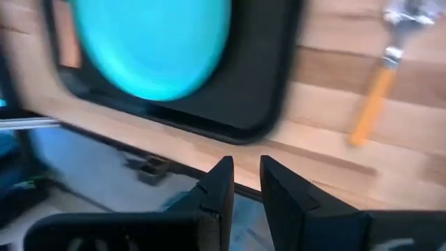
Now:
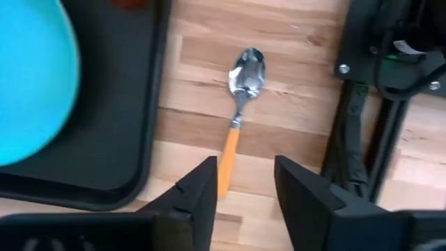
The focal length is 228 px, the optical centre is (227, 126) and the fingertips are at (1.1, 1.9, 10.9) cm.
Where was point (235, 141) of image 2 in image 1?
[385, 84]
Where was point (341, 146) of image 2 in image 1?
out of view
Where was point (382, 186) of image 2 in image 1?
out of view
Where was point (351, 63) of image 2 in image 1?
out of view
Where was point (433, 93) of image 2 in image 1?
out of view
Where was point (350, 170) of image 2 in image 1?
out of view
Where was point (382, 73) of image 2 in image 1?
out of view
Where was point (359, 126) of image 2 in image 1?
out of view
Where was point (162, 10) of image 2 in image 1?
out of view
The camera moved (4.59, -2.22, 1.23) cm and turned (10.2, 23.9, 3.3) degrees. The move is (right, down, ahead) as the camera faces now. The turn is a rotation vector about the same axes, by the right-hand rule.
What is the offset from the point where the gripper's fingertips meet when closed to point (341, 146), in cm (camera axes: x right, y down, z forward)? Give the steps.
In image 1: out of view, so can't triangulate
Depth by eye ≈ 26.0 cm
Right of the camera ≈ 13.2 cm
Down from the camera ≈ 2.4 cm
From the fingertips = (right, down, depth) − fingertips = (13.2, 2.4, 26.0) − (1.1, 1.9, 10.9) = (12.1, 0.5, 15.1) cm
Between the fingers? no
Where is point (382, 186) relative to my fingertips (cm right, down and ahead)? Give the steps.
In image 1: out of view, so can't triangulate
Depth by eye ≈ 28.4 cm
Right of the camera ≈ 19.7 cm
Down from the camera ≈ 7.6 cm
From the fingertips = (right, down, depth) − fingertips = (19.7, 7.6, 28.4) − (1.1, 1.9, 10.9) = (18.6, 5.7, 17.5) cm
Between the fingers? no
